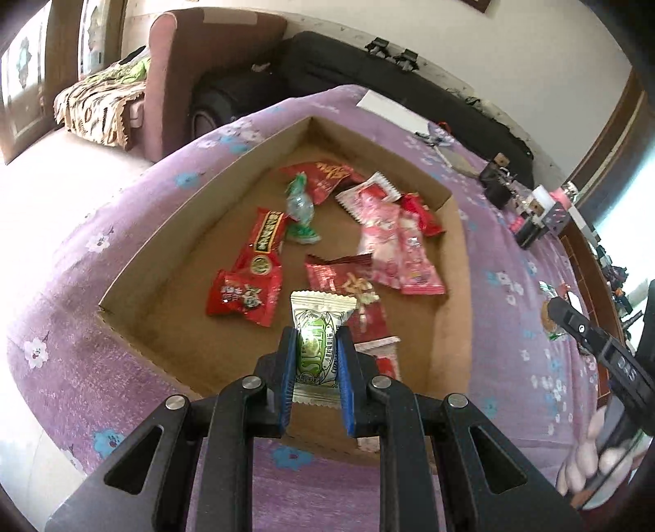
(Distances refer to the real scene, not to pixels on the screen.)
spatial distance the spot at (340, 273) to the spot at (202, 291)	4 inches
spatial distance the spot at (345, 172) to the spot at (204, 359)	8 inches
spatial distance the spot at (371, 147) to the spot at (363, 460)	12 inches
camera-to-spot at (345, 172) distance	9 inches
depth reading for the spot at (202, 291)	6 inches
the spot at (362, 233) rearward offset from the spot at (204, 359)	4 inches
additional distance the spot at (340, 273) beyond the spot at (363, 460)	3 inches
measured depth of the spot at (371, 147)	11 inches
